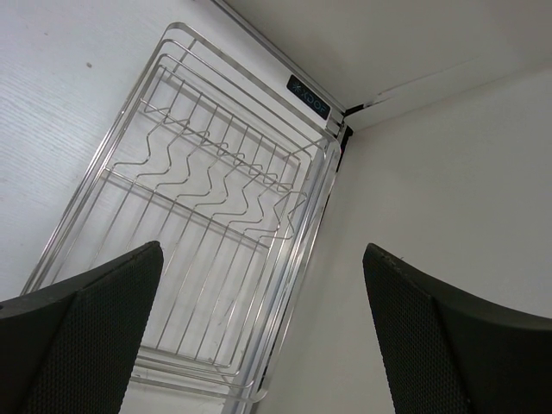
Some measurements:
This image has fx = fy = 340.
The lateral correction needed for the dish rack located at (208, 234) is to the left.
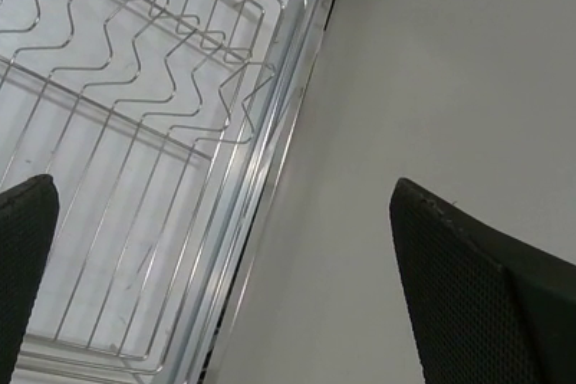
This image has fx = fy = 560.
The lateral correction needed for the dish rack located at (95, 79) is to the left.
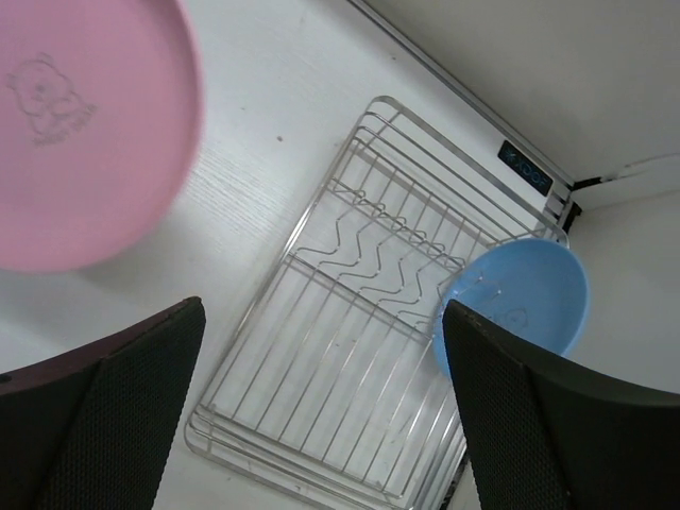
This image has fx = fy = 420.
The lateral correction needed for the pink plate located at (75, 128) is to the left.
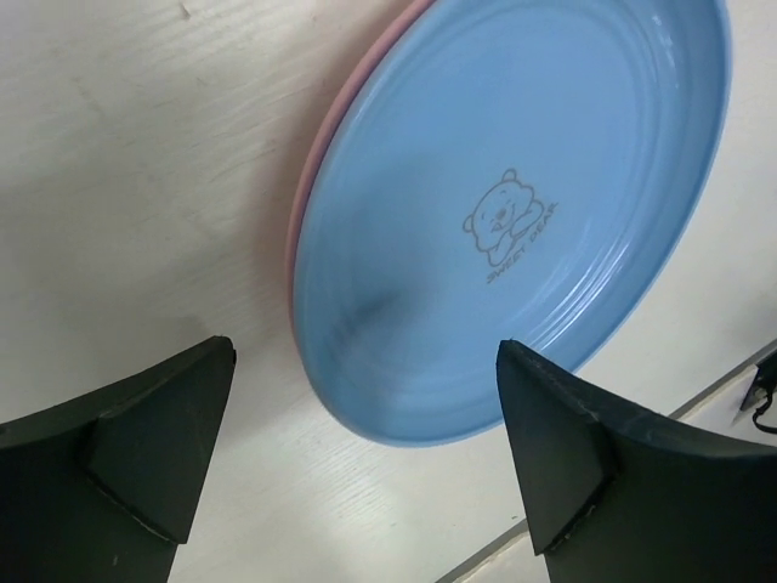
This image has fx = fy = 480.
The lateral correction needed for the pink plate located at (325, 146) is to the left.
